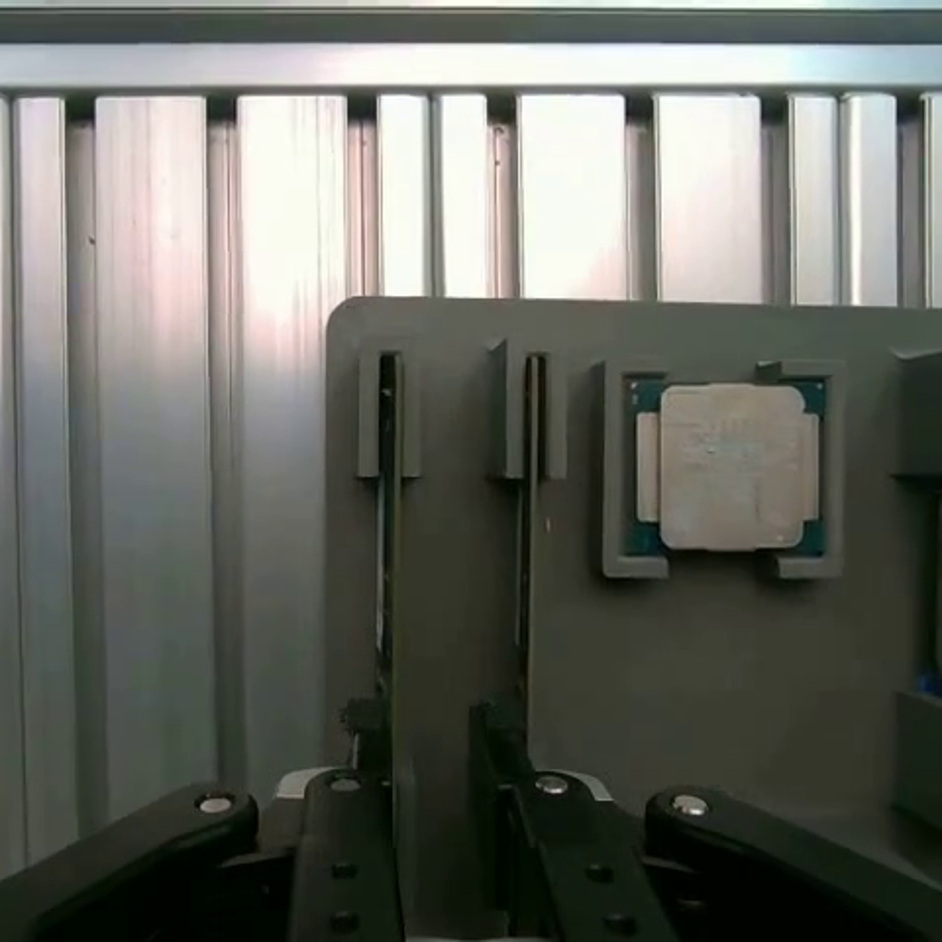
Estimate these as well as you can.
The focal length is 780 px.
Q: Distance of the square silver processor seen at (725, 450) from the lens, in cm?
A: 19.9 cm
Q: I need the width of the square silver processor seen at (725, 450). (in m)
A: 0.047 m
